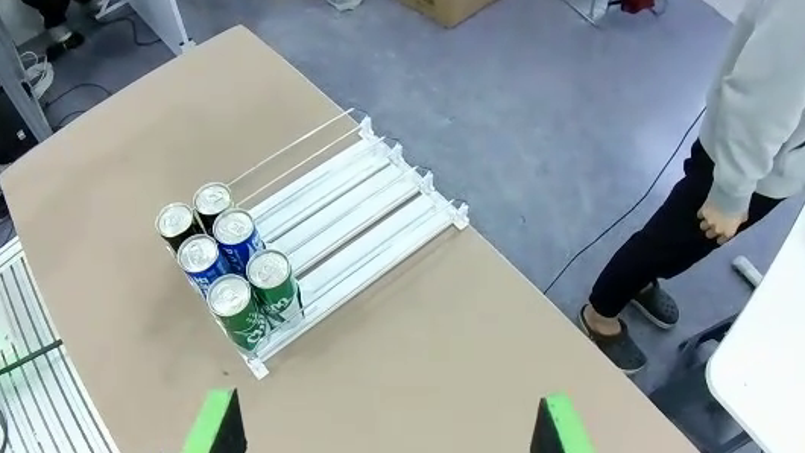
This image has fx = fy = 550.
**how wide would u say the green can at [233, 304] is
No need to be exact.**
Close to 48 mm.

**What's the depth of the green can at [233, 304] in this frame? No need to be exact.**
About 598 mm.

